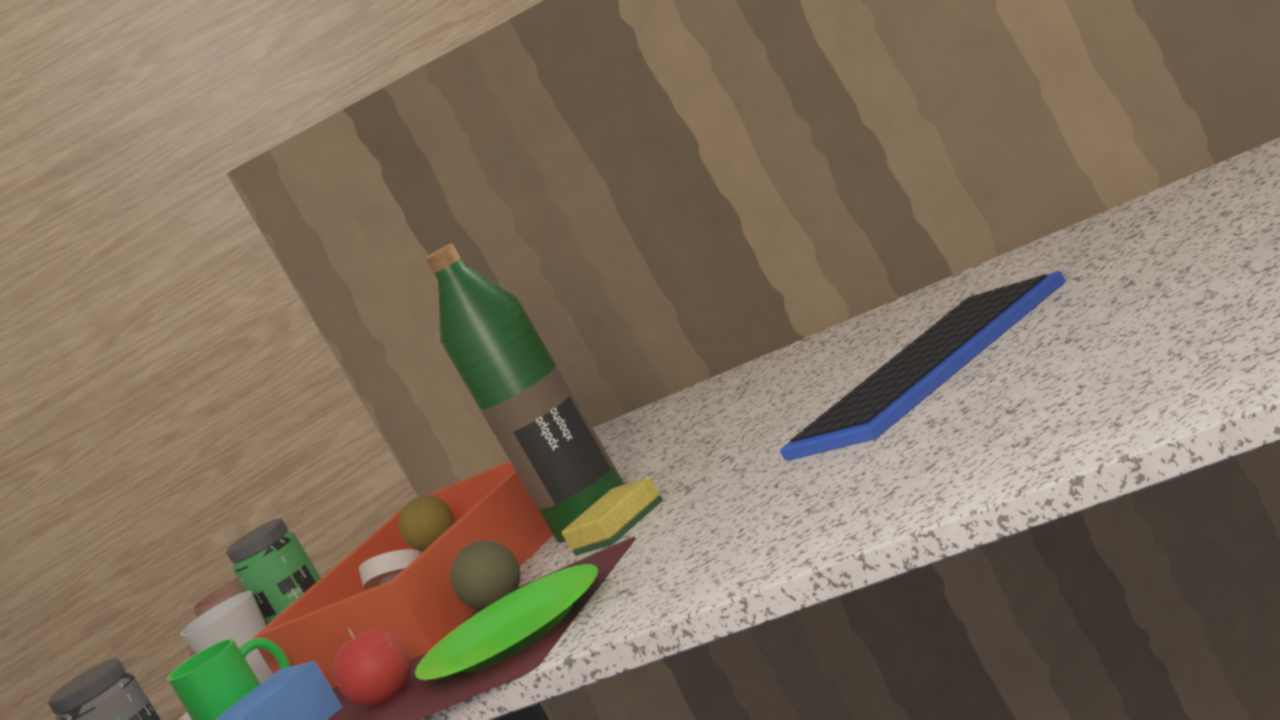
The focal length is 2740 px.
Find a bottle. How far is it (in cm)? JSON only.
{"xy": [521, 393], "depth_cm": 267.7}
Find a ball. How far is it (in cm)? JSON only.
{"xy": [425, 521], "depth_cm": 275.7}
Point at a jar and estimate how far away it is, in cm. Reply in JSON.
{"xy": [103, 696], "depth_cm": 250.7}
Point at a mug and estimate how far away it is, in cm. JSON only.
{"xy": [219, 677], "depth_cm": 258.0}
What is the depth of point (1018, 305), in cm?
256.9
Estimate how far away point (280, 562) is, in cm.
284.6
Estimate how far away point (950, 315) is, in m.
2.662
